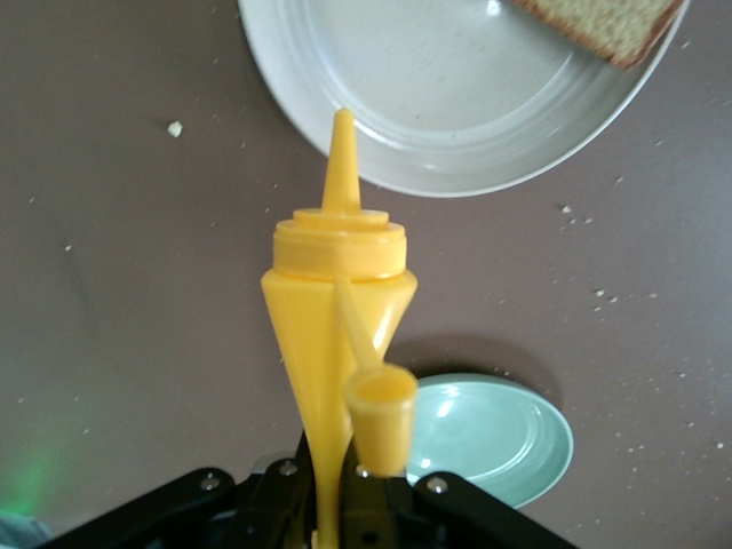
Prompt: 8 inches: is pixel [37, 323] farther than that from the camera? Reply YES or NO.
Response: YES

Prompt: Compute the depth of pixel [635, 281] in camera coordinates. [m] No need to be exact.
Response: 0.31 meters from the camera.

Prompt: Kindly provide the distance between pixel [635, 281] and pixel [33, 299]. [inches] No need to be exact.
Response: My estimate is 17 inches.

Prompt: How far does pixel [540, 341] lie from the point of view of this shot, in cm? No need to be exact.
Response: Somewhere near 34 centimeters.

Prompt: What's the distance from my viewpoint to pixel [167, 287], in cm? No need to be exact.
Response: The depth is 31 centimeters.

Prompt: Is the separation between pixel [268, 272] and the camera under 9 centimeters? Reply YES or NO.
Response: NO

